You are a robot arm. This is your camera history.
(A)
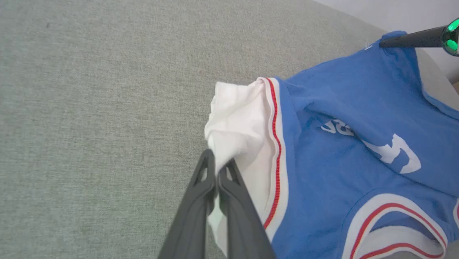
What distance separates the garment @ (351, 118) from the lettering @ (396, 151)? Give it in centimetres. 8.0
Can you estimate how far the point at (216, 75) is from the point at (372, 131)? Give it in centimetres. 17.8
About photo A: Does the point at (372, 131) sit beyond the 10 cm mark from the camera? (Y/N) Y
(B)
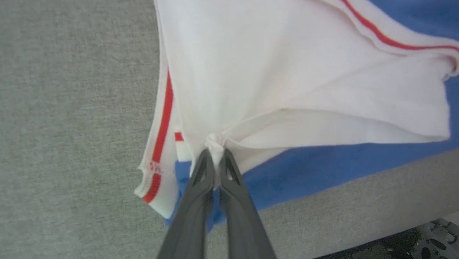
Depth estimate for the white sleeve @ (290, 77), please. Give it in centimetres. 12.5
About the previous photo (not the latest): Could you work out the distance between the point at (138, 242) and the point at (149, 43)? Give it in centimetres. 16.9
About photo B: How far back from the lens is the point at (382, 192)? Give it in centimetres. 14.5
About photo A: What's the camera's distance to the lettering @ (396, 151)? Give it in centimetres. 22.7
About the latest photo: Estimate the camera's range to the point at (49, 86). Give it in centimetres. 9.9
